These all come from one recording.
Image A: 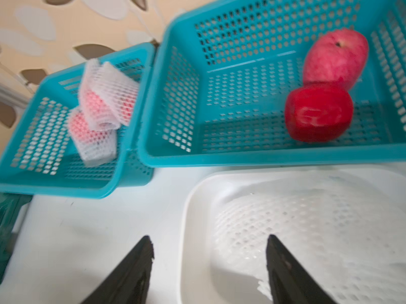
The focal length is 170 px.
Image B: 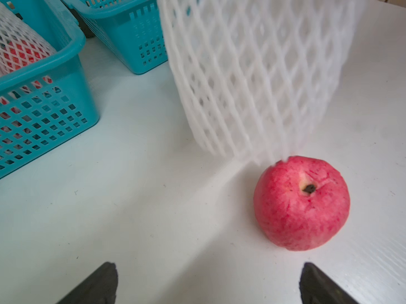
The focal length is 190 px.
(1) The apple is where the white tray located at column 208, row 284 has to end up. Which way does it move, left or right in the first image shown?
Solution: right
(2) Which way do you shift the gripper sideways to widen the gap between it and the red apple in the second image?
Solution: left
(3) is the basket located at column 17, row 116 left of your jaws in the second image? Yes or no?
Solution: yes
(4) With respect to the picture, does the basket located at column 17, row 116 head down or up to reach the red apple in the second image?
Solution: down
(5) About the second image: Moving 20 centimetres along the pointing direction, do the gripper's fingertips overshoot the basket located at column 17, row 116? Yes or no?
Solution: yes
